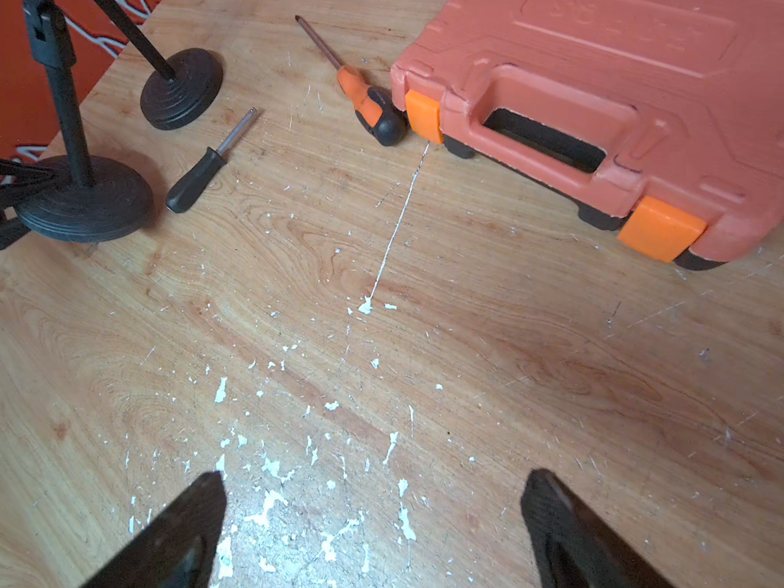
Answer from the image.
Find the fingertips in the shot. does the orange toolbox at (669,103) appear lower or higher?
Higher.
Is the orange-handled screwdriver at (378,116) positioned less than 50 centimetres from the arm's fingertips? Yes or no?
Yes.
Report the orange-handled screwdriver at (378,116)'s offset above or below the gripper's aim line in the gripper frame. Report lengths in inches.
3.1 inches up.
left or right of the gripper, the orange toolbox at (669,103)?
Right.
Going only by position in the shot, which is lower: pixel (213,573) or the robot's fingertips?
Pixel (213,573).
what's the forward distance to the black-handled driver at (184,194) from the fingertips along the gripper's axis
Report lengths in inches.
About 12.4 inches.
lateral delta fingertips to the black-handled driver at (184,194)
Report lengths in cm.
20.9 centimetres left.
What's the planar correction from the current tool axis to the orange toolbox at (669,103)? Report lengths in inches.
7.0 inches right and 3.5 inches up.
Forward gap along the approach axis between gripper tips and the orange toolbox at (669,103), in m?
About 0.179 metres.
